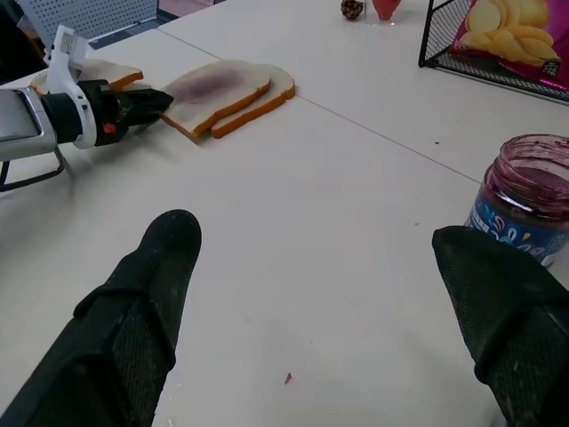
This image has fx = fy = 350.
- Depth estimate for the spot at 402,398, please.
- 19.1 cm.
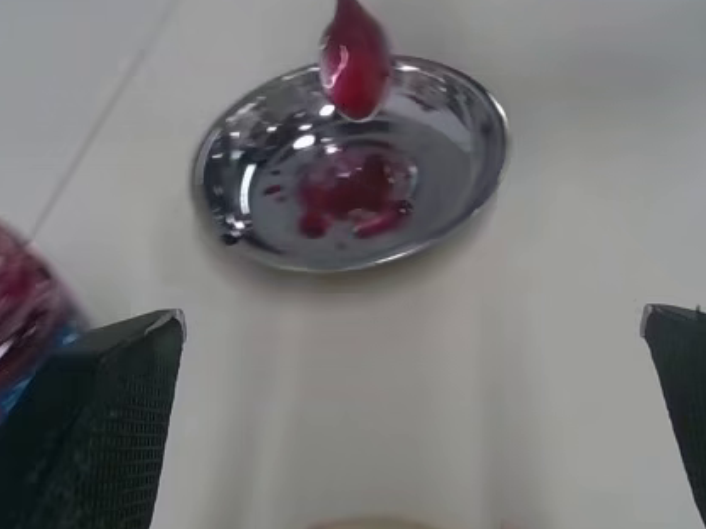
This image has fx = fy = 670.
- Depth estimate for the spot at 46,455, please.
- 6.2 cm.
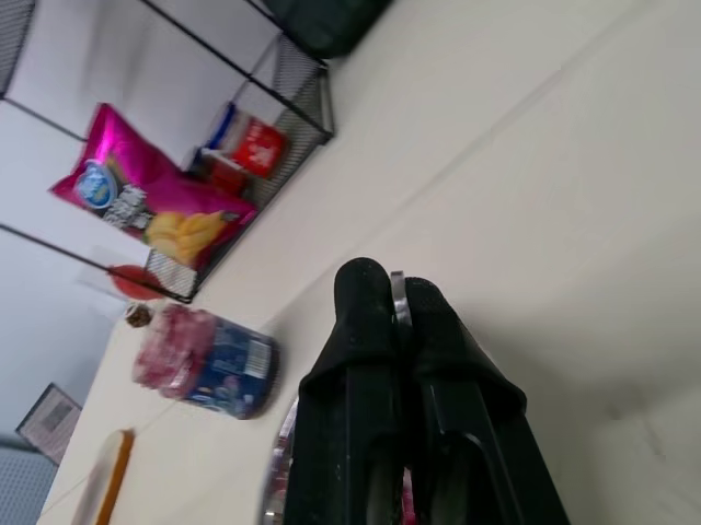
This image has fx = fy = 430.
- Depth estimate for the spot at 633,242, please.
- 13.9 cm.
